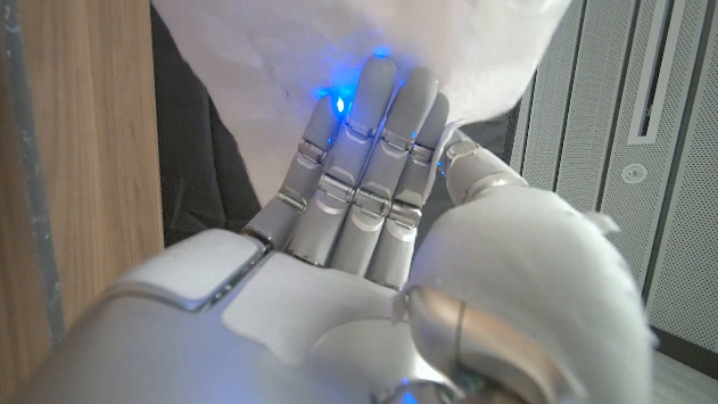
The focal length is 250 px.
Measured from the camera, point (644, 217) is 89.5 cm away.
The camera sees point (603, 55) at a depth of 98.6 cm.
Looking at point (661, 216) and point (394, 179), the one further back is point (661, 216).
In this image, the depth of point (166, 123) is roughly 46.7 cm.
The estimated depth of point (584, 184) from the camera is 108.1 cm.
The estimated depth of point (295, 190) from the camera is 11.2 cm.
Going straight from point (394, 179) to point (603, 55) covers 138.7 cm.
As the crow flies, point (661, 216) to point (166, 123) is 145.3 cm.
